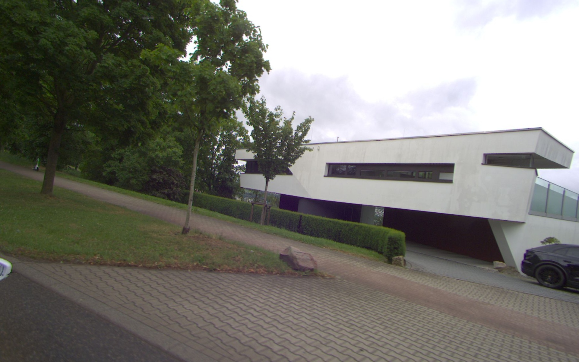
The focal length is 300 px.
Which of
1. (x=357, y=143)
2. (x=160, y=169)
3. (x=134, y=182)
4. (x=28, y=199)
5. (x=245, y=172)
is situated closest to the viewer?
(x=28, y=199)

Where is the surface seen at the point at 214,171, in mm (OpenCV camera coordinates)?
(-10301, -2340, 40194)

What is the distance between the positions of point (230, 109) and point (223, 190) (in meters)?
36.3

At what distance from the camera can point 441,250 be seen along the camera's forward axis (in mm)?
20477

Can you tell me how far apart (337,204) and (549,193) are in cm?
1377

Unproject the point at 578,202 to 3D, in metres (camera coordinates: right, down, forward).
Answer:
(16.85, 0.77, 17.40)

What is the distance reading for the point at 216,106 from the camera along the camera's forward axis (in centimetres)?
673

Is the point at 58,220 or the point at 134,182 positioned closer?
the point at 58,220

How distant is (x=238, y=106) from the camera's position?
641 centimetres

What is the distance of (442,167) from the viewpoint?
1746 centimetres

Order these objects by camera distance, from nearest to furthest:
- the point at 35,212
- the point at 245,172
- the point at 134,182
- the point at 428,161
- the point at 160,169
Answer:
1. the point at 35,212
2. the point at 428,161
3. the point at 134,182
4. the point at 160,169
5. the point at 245,172

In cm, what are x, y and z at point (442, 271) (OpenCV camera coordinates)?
(467, 244, 917)

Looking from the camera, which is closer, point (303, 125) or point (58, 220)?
point (58, 220)

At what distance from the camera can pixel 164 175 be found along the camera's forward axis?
26587 millimetres

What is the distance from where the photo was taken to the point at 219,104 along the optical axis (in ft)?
21.9

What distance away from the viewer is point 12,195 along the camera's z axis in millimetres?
8965

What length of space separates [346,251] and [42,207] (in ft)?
28.1

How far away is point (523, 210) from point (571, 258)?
471 centimetres

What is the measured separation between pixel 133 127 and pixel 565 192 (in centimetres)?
2208

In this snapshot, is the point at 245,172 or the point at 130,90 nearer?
the point at 130,90

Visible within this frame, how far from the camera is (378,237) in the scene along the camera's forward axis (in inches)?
467

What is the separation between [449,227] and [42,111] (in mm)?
23102

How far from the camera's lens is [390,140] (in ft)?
65.2
